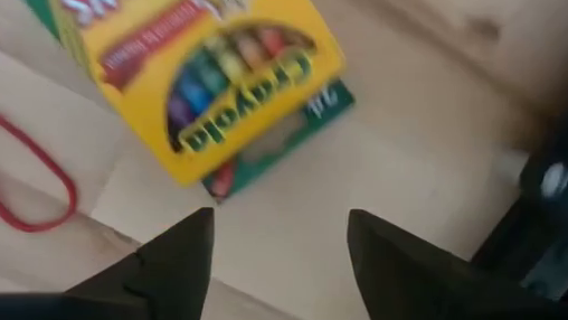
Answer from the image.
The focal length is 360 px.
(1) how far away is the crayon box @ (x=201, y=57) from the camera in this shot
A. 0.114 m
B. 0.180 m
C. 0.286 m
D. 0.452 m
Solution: A.
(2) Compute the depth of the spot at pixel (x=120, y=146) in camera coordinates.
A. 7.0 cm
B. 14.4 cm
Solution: B.
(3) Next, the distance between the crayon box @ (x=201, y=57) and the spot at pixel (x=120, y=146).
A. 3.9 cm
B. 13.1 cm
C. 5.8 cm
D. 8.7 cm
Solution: C.
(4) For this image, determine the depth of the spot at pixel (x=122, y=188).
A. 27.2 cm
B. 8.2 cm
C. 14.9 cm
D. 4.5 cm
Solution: C.
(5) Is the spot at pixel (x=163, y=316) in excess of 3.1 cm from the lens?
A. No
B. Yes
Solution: B.
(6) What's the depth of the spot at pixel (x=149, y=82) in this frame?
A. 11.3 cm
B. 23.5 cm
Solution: A.
